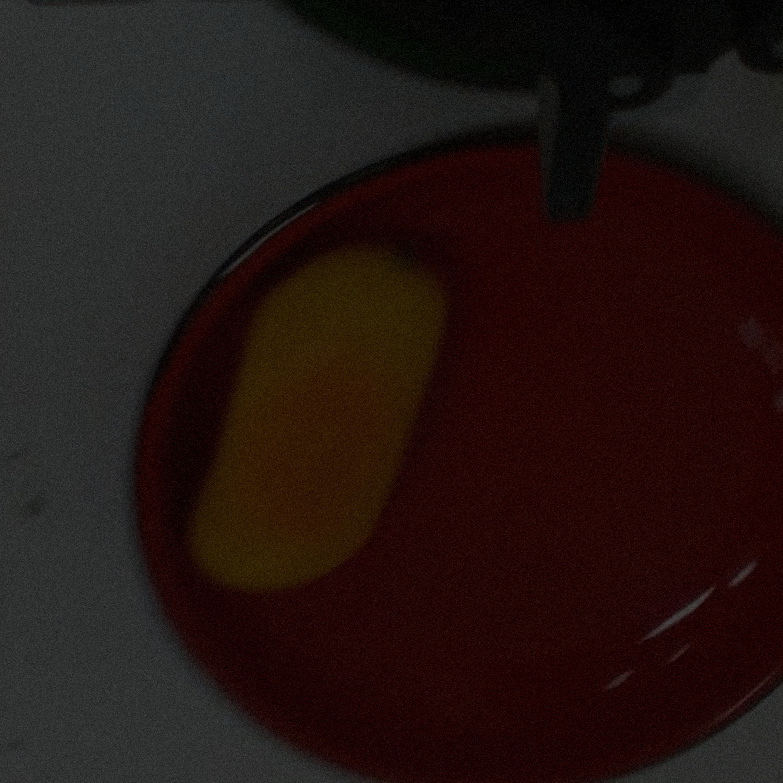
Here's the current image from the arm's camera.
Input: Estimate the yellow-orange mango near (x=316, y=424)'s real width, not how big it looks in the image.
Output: 5.4 cm.
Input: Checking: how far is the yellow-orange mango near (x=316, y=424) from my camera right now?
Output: 36.7 cm.
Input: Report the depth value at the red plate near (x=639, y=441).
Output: 43.5 cm.
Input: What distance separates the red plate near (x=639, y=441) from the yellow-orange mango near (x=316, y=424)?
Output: 12.4 cm.
